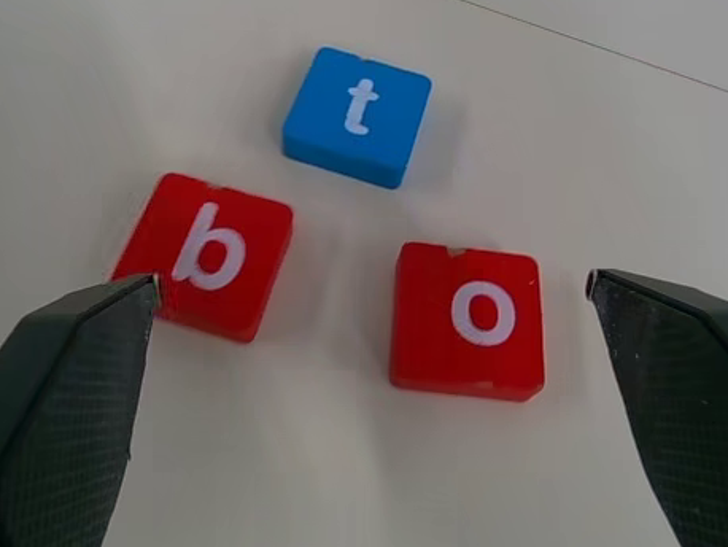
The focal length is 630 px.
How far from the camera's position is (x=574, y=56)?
0.606 ft

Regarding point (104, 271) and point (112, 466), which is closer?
point (112, 466)

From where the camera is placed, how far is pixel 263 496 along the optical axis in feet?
0.410

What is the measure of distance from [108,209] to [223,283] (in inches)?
1.69

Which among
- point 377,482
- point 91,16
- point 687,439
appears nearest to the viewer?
point 687,439

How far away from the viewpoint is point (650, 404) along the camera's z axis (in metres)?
0.087

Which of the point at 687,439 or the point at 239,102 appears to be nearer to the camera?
the point at 687,439

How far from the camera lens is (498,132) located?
0.171m

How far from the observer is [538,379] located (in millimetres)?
126

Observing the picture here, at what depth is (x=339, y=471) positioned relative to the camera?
0.427 ft

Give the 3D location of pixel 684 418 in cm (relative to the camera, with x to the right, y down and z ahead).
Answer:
(3.9, 1.8, 7.8)

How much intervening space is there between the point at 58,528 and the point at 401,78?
12.6cm

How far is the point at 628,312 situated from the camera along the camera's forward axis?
0.094m

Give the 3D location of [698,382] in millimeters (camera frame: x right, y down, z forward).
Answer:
(39, 13, 75)

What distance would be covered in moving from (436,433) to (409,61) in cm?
10.5

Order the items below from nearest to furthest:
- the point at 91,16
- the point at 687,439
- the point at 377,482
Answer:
the point at 687,439, the point at 377,482, the point at 91,16

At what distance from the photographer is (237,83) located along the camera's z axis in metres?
0.173

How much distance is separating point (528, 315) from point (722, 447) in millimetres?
62

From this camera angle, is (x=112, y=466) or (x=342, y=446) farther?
(x=342, y=446)

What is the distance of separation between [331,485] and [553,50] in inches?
5.46

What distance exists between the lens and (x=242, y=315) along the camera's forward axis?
4.96 inches

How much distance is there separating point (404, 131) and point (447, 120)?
26mm

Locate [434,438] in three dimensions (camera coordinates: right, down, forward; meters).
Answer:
(0.015, 0.035, 0.135)
